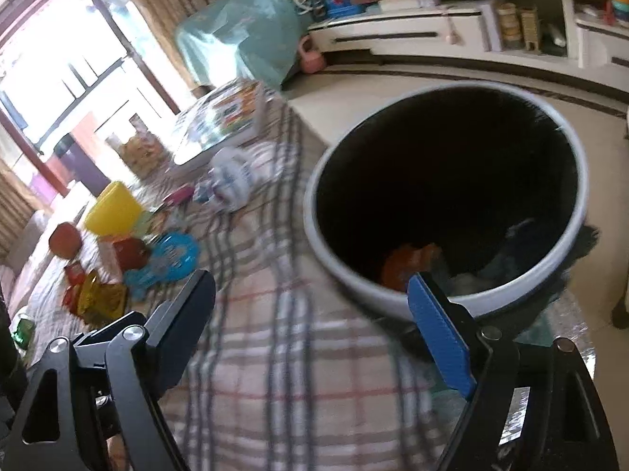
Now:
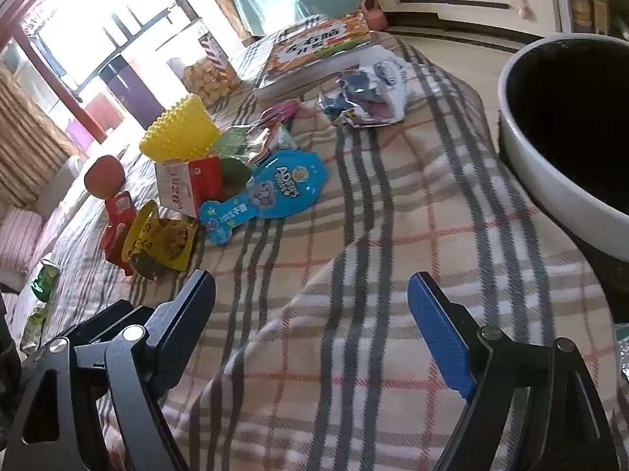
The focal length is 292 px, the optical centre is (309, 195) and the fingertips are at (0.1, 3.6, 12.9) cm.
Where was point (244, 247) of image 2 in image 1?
[152, 302]
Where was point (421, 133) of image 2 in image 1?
[250, 218]
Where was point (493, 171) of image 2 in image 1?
[285, 250]
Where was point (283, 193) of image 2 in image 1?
[172, 264]
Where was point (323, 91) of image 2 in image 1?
[201, 179]
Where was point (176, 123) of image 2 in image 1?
[107, 206]
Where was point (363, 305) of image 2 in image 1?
[209, 341]
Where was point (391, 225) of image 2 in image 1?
[229, 288]
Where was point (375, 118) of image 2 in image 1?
[224, 208]
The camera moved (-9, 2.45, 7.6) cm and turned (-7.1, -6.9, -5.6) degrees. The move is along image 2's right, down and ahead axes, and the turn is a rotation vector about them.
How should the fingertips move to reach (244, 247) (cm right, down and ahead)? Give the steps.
Same point in image 1: (152, 302)
Lens distortion: too large to triangulate
Depth by eye ≈ 20.8 cm
Right of the camera = (x - centre x) × depth / focal length = (244 - 309) × 20.8 / 292 = -4.6 cm
Down from the camera = (y - centre y) × depth / focal length = (247 - 195) × 20.8 / 292 = 3.7 cm
From the fingertips = (right, down, depth) - fingertips = (-4.6, 3.7, 20.8) - (0.1, 3.6, 12.9) = (-4.7, 0.1, 7.9) cm
Between the fingers? no
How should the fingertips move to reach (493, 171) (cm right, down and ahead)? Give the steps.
Same point in image 1: (285, 250)
Lens distortion: too large to triangulate
Depth by eye ≈ 12.8 cm
Right of the camera ≈ 9.5 cm
Down from the camera ≈ -1.2 cm
From the fingertips = (right, down, depth) - fingertips = (9.5, -1.2, 12.8) - (0.1, 3.6, 12.9) = (9.4, -4.8, -0.1) cm
Between the fingers? no
